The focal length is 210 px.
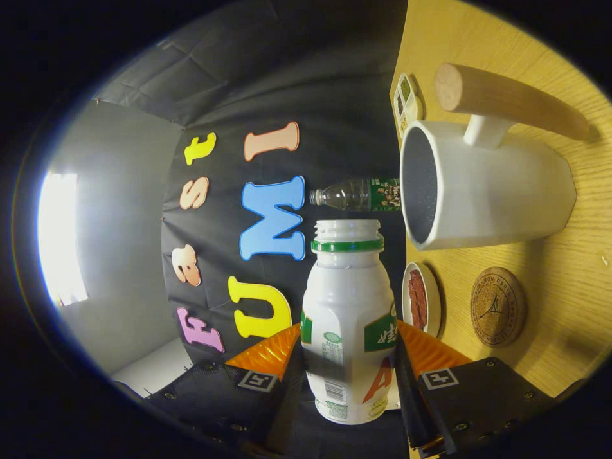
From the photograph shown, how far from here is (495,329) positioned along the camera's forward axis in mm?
107

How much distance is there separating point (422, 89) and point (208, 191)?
934mm

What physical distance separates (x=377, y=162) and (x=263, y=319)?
83.9 centimetres

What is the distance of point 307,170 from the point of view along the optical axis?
77.1 centimetres

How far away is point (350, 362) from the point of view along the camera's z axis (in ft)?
0.286

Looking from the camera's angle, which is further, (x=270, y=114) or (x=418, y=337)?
(x=270, y=114)

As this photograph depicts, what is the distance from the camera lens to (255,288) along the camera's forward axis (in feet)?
2.664

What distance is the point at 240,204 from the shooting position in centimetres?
85.3

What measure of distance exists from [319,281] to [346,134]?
30.91 inches

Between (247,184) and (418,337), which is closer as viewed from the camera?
(418,337)

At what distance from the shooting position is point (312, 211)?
76.3 centimetres

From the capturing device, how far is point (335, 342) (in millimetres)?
91

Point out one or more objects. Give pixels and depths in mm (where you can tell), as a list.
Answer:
- yellow wooden table [597,211]
- wooden handle [518,98]
- round cork coaster [497,306]: 112 mm

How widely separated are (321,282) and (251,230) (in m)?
0.760

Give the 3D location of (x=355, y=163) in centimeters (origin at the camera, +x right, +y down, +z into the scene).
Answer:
(17.1, -27.7, 71.8)

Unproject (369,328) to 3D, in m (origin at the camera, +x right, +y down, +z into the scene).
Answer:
(0.029, 0.056, 0.090)

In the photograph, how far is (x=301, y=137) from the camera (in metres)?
0.783

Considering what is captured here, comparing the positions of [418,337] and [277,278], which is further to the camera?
[277,278]
